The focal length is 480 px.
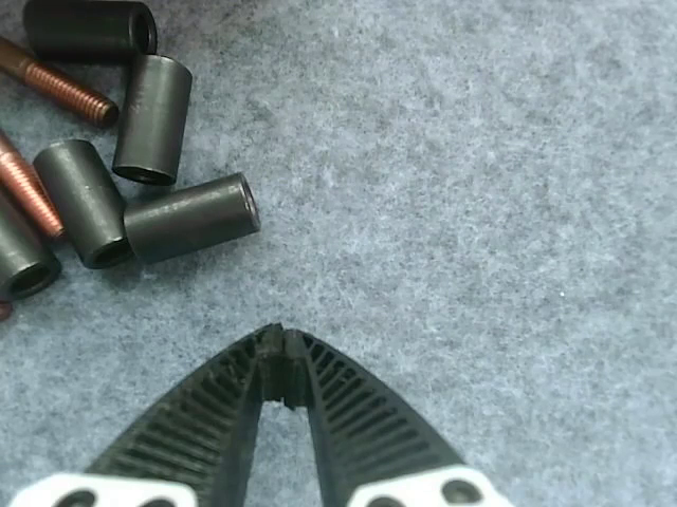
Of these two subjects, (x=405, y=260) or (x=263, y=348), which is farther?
(x=405, y=260)

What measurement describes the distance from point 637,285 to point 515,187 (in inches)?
1.76

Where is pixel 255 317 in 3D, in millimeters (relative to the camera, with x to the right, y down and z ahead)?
(-27, 19, 140)

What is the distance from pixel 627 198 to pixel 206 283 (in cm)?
12.8

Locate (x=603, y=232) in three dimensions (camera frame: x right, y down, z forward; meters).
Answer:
(0.076, -0.006, 0.142)

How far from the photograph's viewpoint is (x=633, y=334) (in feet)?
0.449

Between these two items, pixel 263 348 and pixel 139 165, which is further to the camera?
pixel 139 165

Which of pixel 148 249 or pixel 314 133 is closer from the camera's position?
pixel 148 249

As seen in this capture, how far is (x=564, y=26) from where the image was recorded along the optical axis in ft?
0.498

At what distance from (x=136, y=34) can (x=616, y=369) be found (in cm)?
17.0

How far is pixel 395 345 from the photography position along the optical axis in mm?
138

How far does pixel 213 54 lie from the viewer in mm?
154

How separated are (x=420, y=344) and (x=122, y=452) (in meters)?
0.082

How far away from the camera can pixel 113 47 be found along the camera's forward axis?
142 mm

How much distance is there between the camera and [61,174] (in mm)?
131

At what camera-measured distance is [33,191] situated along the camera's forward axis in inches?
5.52

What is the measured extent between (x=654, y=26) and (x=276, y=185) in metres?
0.130

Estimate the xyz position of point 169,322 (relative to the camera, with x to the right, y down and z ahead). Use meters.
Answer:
(-0.052, 0.020, 0.140)

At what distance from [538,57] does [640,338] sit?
0.296 feet

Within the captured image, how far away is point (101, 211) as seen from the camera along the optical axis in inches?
5.18

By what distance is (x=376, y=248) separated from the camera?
0.142 m
